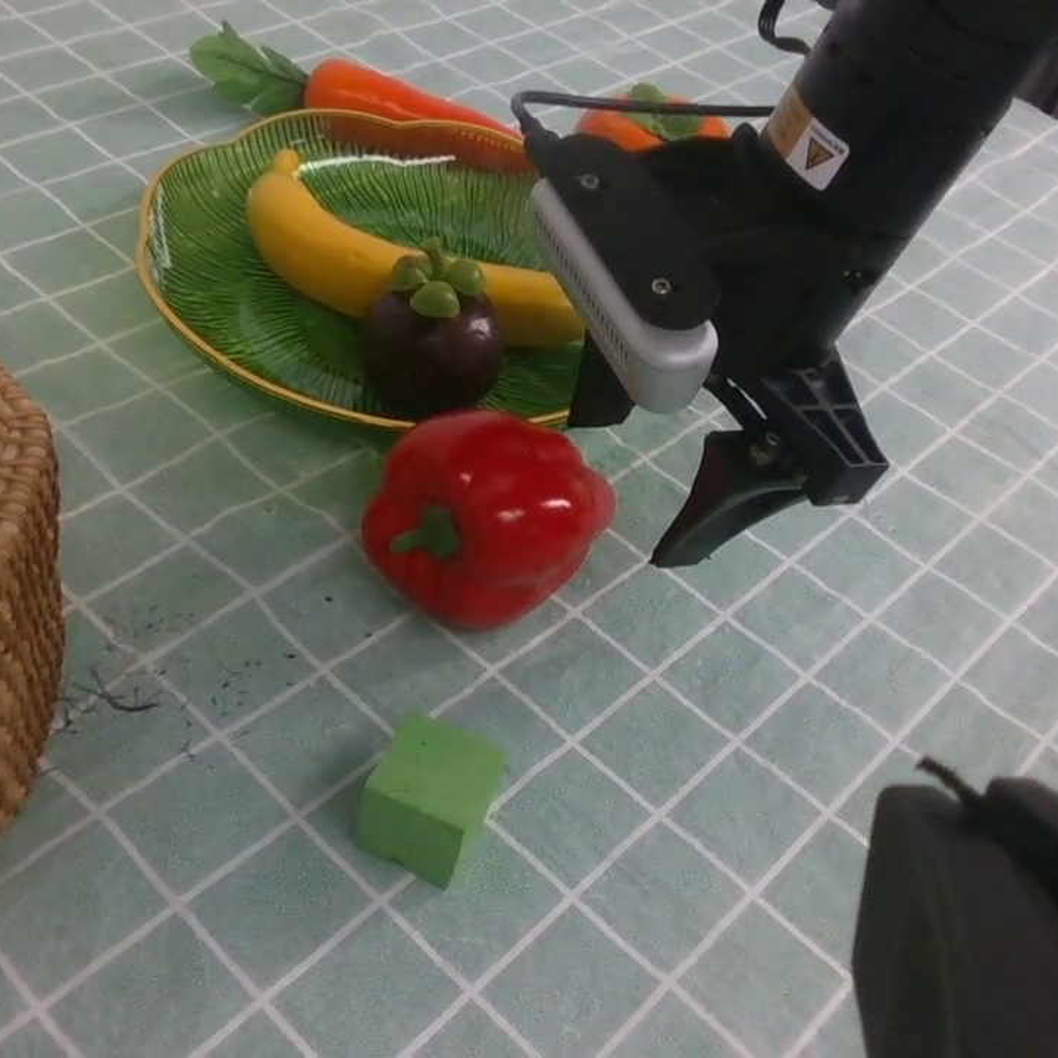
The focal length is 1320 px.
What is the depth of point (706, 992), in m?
0.42
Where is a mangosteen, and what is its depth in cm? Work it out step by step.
Location: (434, 338)
Edge pixels: (361, 345), (494, 313)
Apparent span = sqrt((494 - 361)^2 + (345 - 313)^2) = 137 px
Physical span: about 5.8 cm
Distance from the camera = focal length * physical span / apparent span = 1320 * 5.8 / 137 = 55.9 cm
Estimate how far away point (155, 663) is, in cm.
48.1
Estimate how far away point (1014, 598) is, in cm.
58.1
